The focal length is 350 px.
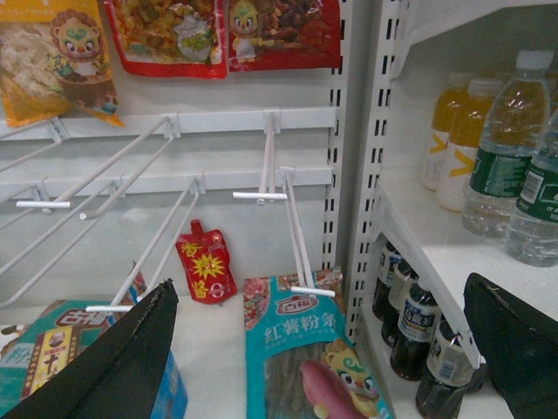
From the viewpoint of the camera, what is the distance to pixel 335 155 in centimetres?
61.7

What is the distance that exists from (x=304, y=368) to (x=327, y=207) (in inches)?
11.38

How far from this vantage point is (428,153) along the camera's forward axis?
0.568m

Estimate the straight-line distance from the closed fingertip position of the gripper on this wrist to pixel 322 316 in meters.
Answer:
0.522

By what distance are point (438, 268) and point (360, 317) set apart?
40.0 centimetres

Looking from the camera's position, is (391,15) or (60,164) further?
(60,164)

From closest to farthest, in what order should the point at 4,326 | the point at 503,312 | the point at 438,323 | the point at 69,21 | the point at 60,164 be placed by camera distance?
the point at 503,312 < the point at 69,21 < the point at 438,323 < the point at 60,164 < the point at 4,326

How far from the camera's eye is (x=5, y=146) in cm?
53.7

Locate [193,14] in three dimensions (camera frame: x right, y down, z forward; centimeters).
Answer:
(-12.0, -25.7, 44.3)

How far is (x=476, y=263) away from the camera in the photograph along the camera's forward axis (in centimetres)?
41.5

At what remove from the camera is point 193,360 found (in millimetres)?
585

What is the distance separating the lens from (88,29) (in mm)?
428

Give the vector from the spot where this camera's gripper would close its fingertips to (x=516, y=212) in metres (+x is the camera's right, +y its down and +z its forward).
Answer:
(0.252, -0.028, 0.303)

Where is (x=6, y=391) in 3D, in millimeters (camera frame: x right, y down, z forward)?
(-364, 225, 452)

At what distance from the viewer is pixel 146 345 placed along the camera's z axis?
0.081 meters

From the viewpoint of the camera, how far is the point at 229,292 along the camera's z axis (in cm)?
69.9

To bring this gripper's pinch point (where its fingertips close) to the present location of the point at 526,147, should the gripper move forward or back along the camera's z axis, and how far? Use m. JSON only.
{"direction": "forward", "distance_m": 0.292}

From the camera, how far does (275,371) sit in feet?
1.734

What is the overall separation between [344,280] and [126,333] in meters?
0.748

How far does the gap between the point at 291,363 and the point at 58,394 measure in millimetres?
508

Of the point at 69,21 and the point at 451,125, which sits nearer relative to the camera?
the point at 69,21

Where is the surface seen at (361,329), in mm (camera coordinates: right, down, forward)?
(155, 241, 755)

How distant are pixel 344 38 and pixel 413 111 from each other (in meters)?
0.160

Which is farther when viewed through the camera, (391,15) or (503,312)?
(391,15)

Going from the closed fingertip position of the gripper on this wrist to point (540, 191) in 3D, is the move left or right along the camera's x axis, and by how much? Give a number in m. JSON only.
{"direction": "right", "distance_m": 0.255}

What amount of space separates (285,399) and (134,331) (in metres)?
0.470

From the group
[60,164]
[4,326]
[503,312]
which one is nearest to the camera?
[503,312]
